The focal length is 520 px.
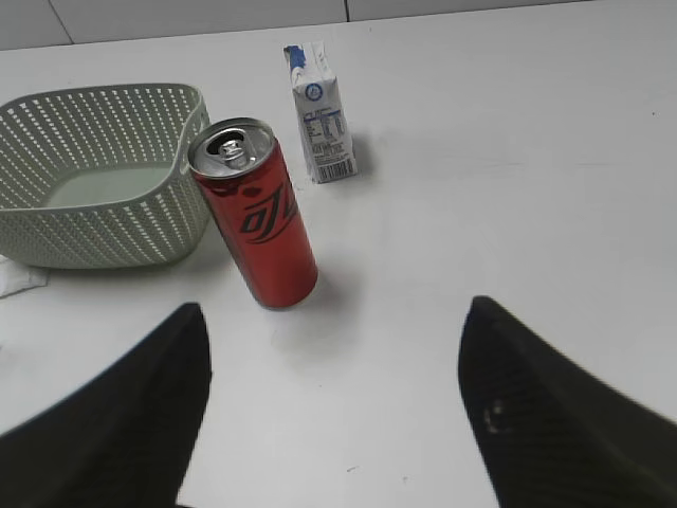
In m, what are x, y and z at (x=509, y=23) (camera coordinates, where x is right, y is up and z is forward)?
(0.191, 0.239, 0.593)

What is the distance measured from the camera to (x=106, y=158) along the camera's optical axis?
1.740 ft

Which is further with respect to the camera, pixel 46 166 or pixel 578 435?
pixel 46 166

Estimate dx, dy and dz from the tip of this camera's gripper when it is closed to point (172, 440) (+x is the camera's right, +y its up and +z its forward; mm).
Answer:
(-30, -13, -24)

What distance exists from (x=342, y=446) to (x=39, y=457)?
27.9 centimetres

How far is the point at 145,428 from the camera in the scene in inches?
3.32

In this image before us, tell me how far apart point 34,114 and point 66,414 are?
504 millimetres

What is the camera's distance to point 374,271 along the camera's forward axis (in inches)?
15.86

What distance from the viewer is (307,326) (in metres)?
0.382

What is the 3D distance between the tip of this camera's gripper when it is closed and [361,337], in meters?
0.252

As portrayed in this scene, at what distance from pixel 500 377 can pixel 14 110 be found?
52.9 centimetres

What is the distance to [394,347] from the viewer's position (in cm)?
35.8

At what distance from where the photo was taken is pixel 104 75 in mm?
696

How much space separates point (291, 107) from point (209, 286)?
0.774 ft

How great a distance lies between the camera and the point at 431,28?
2.033 feet

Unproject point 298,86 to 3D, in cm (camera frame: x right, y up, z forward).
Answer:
(-3.2, 11.4, 40.1)

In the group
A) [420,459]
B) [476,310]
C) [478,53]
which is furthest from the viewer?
[478,53]

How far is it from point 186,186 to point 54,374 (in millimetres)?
175

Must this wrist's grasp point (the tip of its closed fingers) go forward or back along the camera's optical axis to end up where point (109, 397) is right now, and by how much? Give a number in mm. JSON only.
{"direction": "back", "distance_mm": 40}

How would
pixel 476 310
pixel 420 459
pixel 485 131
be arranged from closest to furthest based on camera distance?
1. pixel 476 310
2. pixel 420 459
3. pixel 485 131

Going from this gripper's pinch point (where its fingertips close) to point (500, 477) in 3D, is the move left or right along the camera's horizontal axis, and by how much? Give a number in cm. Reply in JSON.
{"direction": "right", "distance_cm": 3.2}

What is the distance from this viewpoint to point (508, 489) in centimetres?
9.6

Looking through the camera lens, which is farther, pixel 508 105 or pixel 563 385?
pixel 508 105

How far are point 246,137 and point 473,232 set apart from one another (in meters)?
0.196

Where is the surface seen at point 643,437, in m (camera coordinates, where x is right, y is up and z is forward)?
(0.039, -0.026, 0.068)

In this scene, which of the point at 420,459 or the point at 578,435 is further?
the point at 420,459

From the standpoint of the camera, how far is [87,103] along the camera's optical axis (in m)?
0.489
